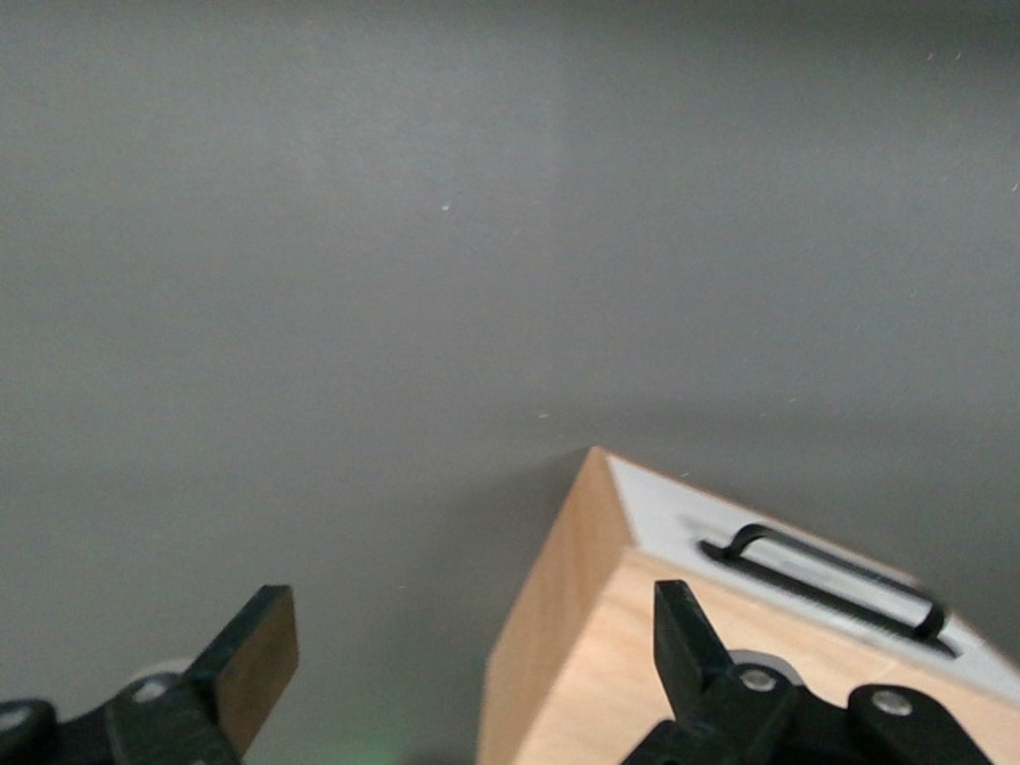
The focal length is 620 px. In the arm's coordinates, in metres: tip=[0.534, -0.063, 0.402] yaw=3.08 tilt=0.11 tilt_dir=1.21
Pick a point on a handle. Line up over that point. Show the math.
Handle: at (921, 633)
Where the gripper would land: (518, 368)
Offset right in the image ≈ 0.294 m
Offset up in the image ≈ -0.175 m
Image right, in the arm's axes = (cos(yaw), sin(yaw)) = (cos(3.08), sin(3.08)) = (-0.998, 0.062)
Image up, in the arm's axes = (-sin(yaw), cos(yaw)) = (-0.062, -0.998)
Move = offset right · image right + offset up · image up = 0.294 · (-0.998, 0.062) + (-0.175) · (-0.062, -0.998) = (-0.283, 0.193) m
Goal = tip + move = (0.534, -0.063) + (-0.283, 0.193) = (0.251, 0.130) m
Length of the move = √((-0.283)² + 0.193²) = 0.343 m
Lined up to begin with (within 0.02 m)? 0.343 ≥ 0.02, so no
